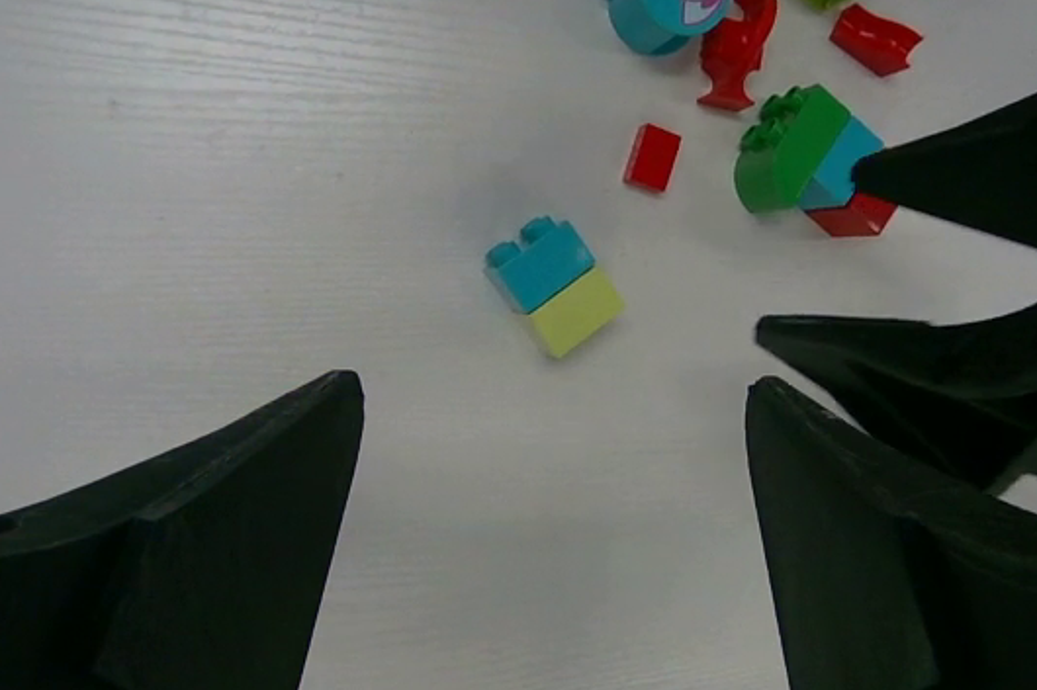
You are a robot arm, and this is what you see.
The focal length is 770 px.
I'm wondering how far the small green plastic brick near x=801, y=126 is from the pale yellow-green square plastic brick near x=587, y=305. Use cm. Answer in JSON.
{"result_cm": 10.9}
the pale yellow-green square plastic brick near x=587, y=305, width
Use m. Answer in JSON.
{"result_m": 0.020}
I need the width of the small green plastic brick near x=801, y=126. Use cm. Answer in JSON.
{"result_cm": 2.9}
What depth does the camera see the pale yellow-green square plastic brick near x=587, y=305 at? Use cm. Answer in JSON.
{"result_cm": 27.3}
